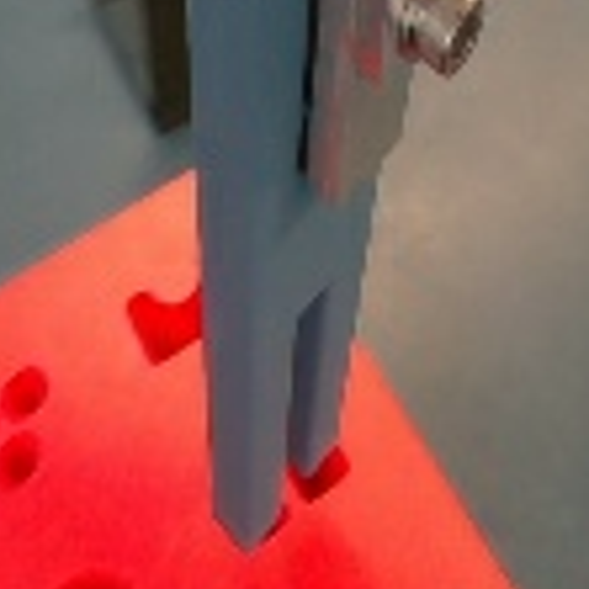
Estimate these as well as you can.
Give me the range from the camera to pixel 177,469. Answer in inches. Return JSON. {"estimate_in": 11.2}
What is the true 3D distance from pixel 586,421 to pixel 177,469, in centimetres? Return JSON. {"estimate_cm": 17.8}
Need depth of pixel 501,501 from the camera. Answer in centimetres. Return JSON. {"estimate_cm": 33.9}
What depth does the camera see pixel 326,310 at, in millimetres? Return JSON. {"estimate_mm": 189}
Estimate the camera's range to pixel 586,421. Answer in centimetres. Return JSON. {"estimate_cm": 35.7}
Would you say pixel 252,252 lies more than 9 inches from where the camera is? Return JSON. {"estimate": false}
